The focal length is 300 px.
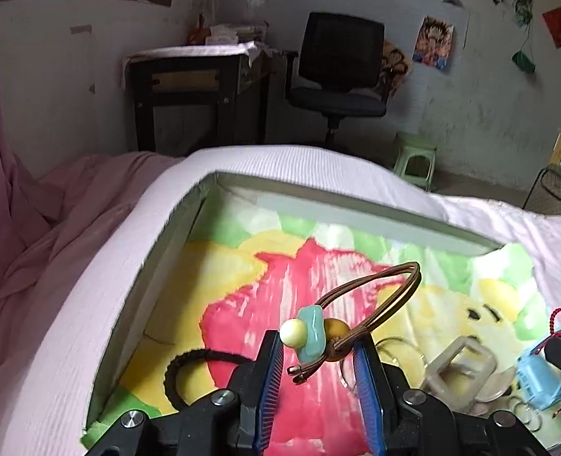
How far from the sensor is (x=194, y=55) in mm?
769

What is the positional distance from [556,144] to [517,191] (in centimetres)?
100.2

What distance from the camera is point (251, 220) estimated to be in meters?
0.280

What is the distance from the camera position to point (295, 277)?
231 millimetres

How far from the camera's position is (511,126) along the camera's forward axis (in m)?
1.811

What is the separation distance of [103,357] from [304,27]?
6.713 feet

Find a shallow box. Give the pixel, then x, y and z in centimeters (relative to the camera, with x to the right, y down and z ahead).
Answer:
[164,235], at (-8.0, 0.3, 20.1)

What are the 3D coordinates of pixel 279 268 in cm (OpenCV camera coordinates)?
(-0.1, 3.2, 23.7)

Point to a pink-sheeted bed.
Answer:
(51, 363)

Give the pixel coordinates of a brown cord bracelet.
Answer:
(372,294)

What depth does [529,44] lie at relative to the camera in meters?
1.399

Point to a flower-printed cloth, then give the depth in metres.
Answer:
(273,294), 0.213 metres

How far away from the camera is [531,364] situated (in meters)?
0.165

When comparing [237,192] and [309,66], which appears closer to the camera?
[237,192]

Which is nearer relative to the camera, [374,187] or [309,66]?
[374,187]

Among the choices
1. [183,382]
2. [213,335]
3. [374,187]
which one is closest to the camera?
[183,382]

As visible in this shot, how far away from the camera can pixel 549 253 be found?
1.297ft

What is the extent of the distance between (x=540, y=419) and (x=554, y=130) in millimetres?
2833

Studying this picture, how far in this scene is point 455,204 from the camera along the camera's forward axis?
538 mm

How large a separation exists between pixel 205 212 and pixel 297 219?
9.0 centimetres

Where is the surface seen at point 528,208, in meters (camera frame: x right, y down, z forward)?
(1.303, -0.146, 1.228)
